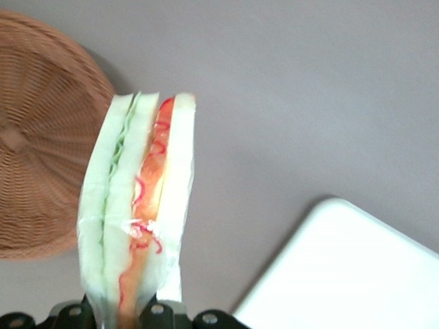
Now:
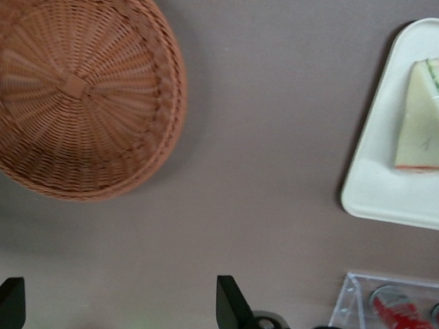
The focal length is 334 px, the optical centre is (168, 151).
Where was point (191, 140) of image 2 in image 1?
hidden
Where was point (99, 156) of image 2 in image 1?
[13, 211]
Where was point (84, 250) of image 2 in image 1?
out of view
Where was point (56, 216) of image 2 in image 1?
out of view
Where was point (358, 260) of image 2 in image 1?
out of view
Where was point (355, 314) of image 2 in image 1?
out of view
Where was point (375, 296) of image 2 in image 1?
out of view
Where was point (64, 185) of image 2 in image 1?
out of view
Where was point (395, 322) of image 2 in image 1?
out of view
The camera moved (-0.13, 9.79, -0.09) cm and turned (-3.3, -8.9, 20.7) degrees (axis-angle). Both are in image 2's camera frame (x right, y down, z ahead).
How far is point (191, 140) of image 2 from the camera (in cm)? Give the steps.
In image 1: hidden, so can't triangulate
Estimated depth ≈ 45.5 cm
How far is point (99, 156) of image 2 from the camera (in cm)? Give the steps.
In image 1: (13, 211)
Lens distortion: small
With the camera's turn undone = (13, 211) rotated by (3.3, 8.9, -20.7) degrees = (98, 228)
Shift in y = 228 - 156 = 72 px
Pixels from centre = 228 - 151 = 77 px
Depth = (focal length * move down - pixels from centre * move ahead) / shift = (334 * 9.79 - 77 * (-0.09)) / 72 = (3269.86 - (-6.93)) / 72 = 3276.79 / 72 = 45.5 cm
